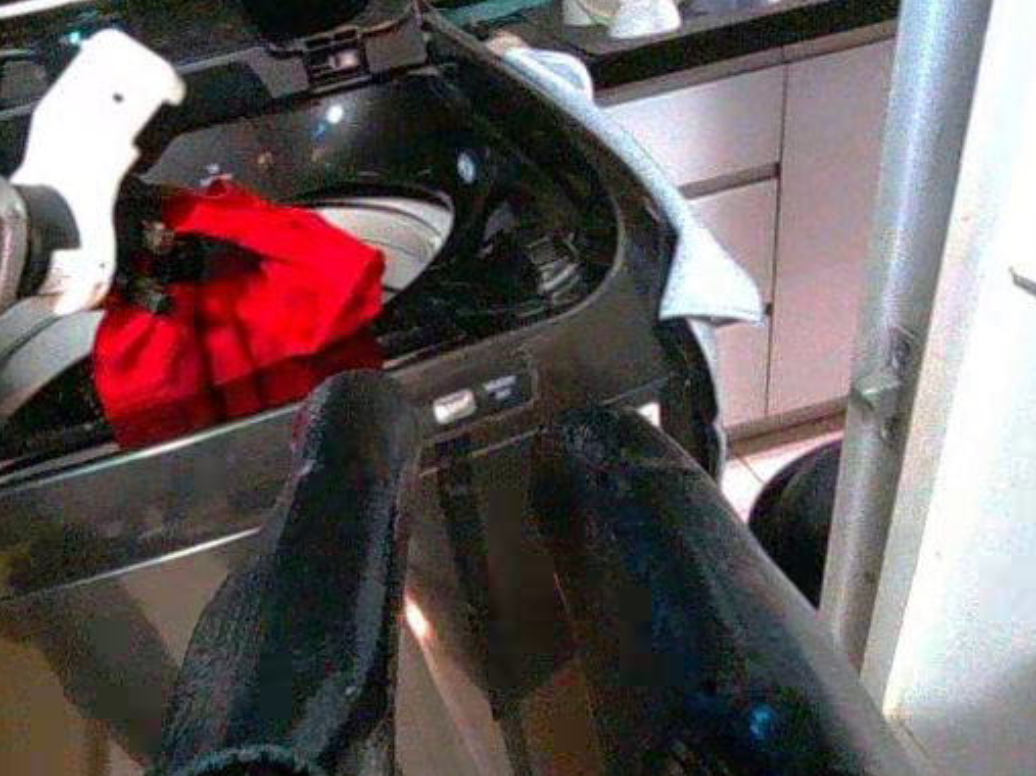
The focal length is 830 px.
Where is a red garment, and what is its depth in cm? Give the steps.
Pixel: (180, 370)
Edges: (96, 338), (380, 253)
Apparent span = sqrt((380 - 96)^2 + (338 - 253)^2) = 296 px
Real span: about 15.3 cm
Depth = focal length * real span / apparent span = 830 * 15.3 / 296 = 42.9 cm
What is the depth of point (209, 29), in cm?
59.6
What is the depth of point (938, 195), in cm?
28.1
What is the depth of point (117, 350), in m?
0.42
